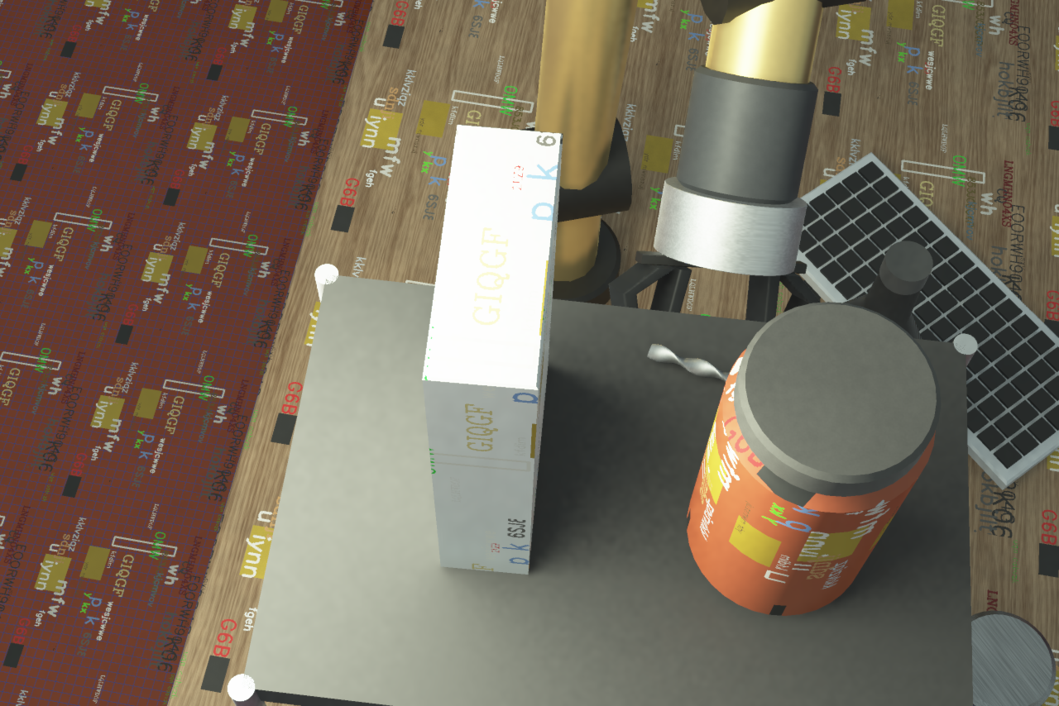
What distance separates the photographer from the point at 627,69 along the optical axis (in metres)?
1.400

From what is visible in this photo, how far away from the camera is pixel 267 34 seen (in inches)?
94.18

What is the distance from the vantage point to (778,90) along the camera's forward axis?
2.644 feet

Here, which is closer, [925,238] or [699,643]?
[699,643]

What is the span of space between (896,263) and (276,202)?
4.708ft

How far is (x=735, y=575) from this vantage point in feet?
1.888

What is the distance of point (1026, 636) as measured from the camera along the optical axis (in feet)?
3.419

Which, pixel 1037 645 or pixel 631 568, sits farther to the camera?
pixel 1037 645

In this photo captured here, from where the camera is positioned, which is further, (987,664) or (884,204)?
(884,204)

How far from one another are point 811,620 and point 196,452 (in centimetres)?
156.2

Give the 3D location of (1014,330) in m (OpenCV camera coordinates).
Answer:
(0.404, -0.019, 1.264)

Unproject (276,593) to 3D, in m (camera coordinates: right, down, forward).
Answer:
(-0.100, 0.096, 0.602)

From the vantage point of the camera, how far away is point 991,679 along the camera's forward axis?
3.372ft

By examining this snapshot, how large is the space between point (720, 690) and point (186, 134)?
187.2 centimetres

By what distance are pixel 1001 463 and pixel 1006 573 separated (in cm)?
8.8

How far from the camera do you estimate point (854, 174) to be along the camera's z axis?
52.37 inches

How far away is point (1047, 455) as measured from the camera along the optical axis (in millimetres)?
1220

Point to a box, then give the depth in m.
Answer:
[491, 344], 0.464 m
